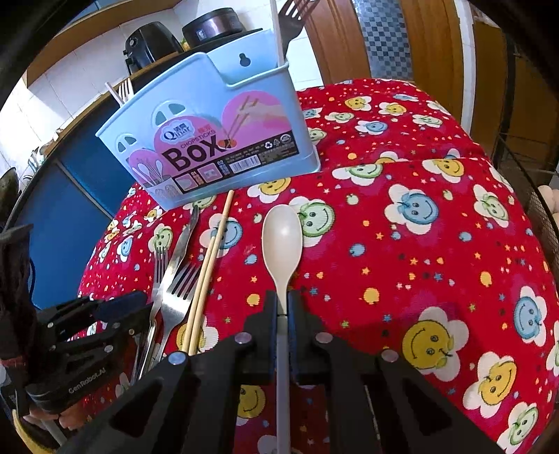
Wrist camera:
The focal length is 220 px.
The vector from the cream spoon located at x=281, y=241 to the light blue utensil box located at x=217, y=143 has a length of 97 millimeters.
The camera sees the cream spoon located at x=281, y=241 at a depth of 146 millimeters.
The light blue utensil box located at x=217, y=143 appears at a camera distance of 158 millimeters.
